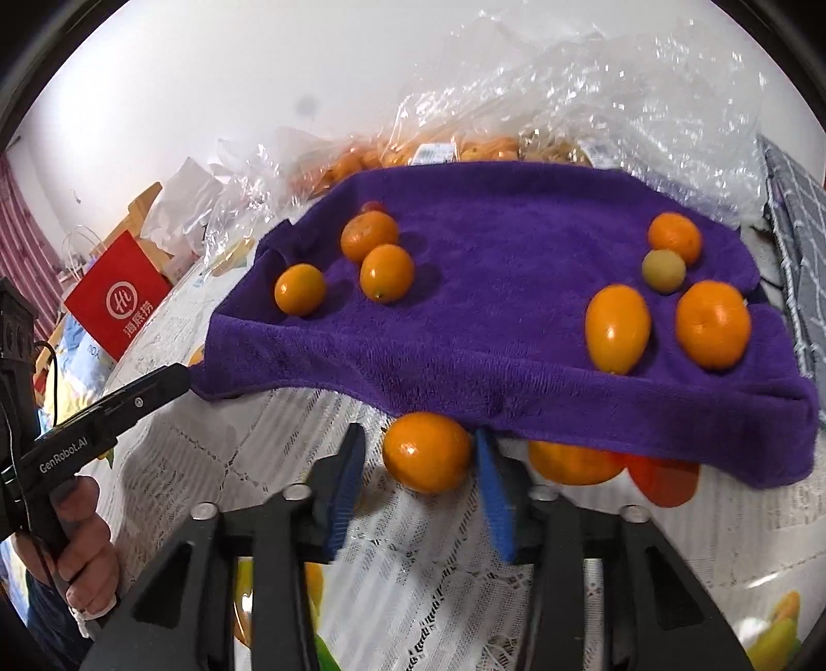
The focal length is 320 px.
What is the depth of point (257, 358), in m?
0.16
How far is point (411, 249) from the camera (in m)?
0.22
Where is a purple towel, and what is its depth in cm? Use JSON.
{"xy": [511, 248], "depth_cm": 19.9}
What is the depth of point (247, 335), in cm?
15.6
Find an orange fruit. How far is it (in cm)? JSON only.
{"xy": [426, 448], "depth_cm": 10.5}
